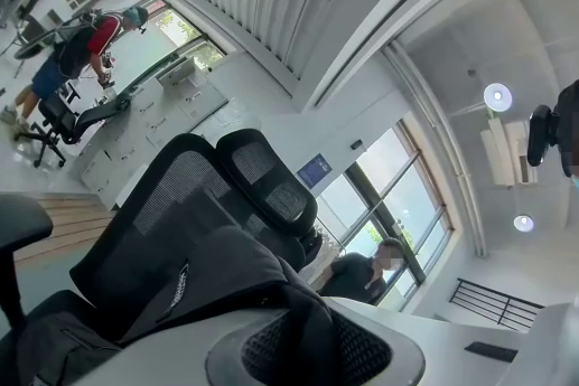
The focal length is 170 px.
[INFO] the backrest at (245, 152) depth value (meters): 0.447
